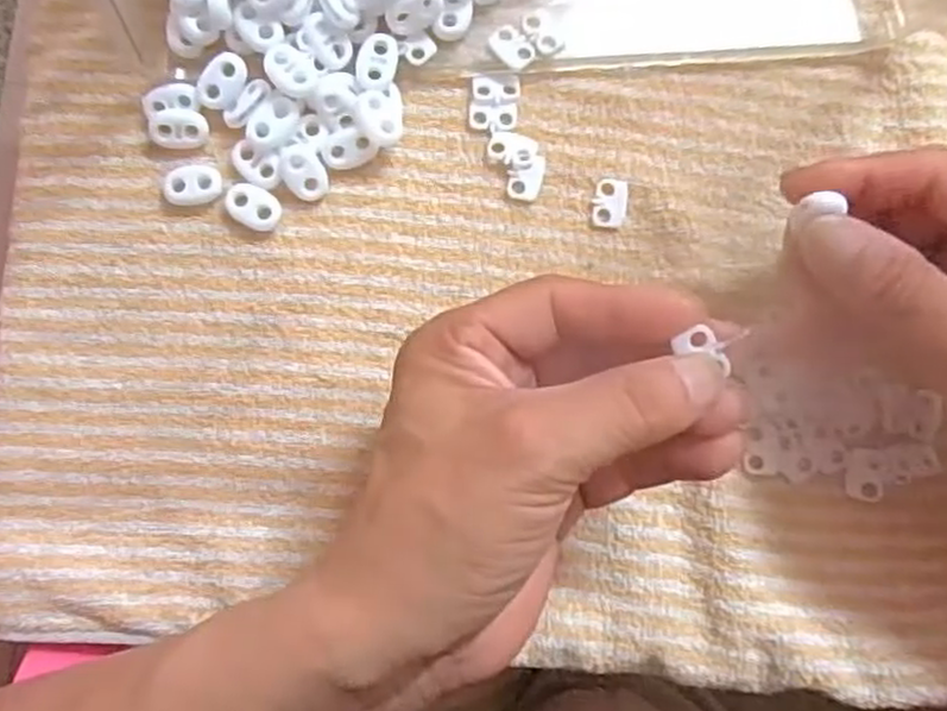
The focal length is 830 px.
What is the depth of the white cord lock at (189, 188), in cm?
32.2
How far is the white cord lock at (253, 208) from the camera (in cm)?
32.0
